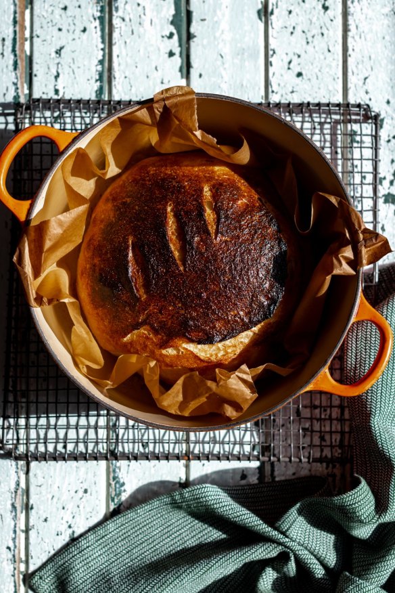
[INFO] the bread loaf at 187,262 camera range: 28 inches
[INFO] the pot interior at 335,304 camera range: 29 inches
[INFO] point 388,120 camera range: 33 inches
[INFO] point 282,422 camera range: 32 inches
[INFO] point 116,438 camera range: 32 inches
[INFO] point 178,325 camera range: 28 inches
